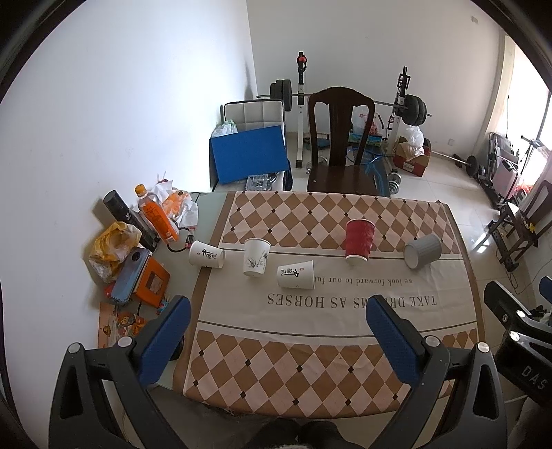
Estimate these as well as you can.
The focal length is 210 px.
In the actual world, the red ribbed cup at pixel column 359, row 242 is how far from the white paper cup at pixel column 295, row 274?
19.3cm
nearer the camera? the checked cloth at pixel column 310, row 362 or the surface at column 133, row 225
The checked cloth at pixel column 310, row 362
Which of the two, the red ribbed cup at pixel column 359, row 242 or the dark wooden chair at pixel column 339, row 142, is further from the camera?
The dark wooden chair
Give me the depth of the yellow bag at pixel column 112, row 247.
46.0cm
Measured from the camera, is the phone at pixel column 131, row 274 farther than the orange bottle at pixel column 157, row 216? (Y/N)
N
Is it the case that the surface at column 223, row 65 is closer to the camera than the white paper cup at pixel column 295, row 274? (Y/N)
N
